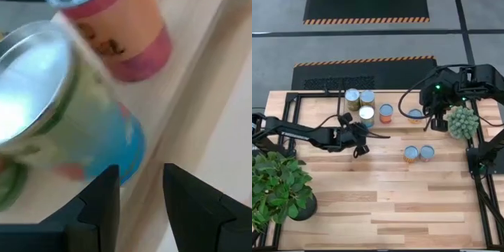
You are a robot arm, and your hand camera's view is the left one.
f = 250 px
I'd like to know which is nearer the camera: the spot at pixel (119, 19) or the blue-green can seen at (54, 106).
the blue-green can seen at (54, 106)

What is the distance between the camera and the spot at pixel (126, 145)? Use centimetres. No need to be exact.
15 centimetres

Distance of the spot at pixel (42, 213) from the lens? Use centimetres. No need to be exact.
19 centimetres

